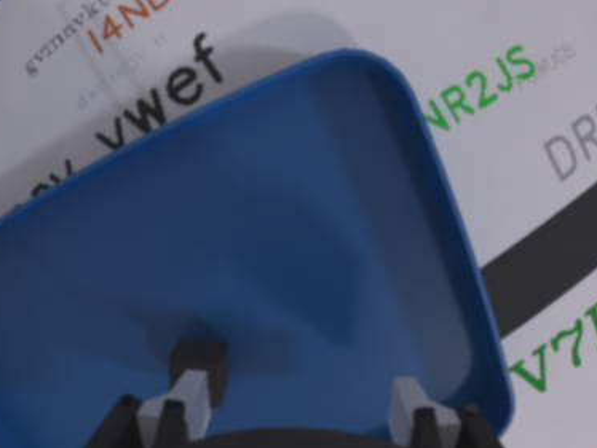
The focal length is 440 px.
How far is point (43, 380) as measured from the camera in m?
0.187

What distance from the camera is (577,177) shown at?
166 millimetres

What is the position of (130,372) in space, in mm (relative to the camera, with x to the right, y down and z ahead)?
(-76, 67, 184)

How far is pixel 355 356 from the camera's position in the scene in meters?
0.179

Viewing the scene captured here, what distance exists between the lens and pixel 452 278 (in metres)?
0.172

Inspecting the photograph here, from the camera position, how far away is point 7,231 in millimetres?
174

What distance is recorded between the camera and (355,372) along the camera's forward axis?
0.593 ft

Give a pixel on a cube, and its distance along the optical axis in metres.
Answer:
(201, 359), 0.162 metres

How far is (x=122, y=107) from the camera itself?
16.6 cm

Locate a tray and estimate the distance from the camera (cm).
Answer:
(219, 251), 17.2 cm

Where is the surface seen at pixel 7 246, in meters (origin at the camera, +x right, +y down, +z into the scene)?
(-0.135, 0.011, 0.175)

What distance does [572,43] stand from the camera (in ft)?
0.510
